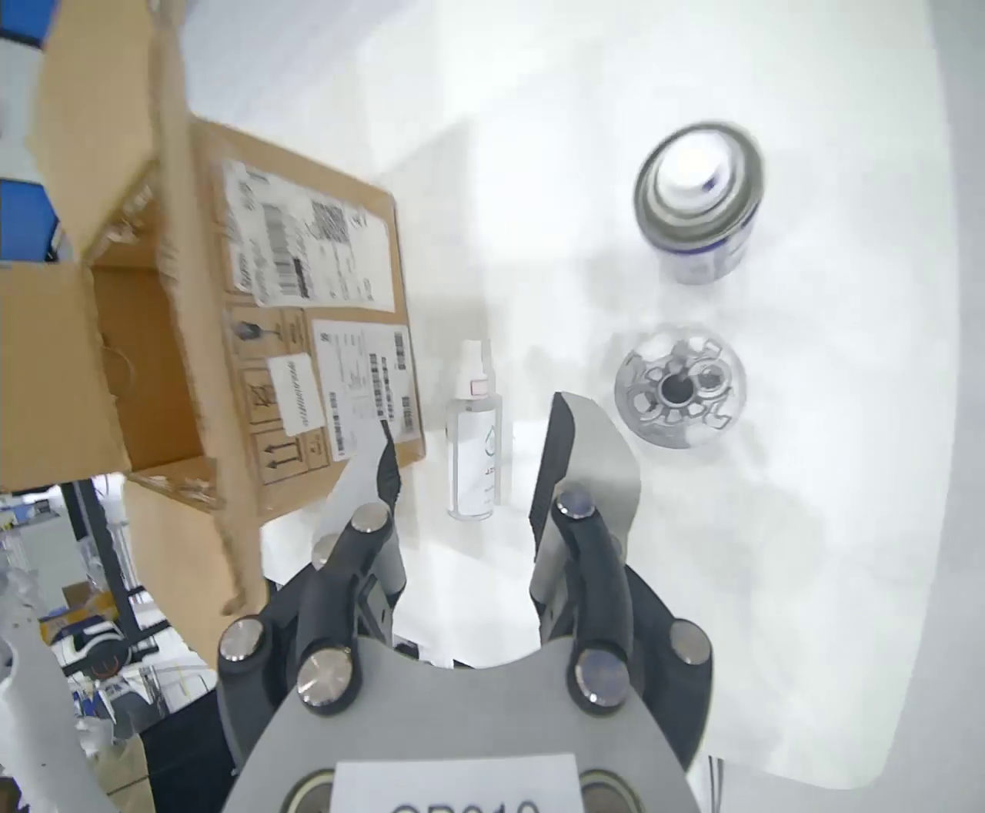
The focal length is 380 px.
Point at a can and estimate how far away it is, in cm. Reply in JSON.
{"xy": [699, 187], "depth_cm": 11.8}
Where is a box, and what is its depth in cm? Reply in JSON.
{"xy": [217, 339], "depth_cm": 19.9}
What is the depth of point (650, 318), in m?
0.239
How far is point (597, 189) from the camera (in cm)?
24.2
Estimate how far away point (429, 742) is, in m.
0.049
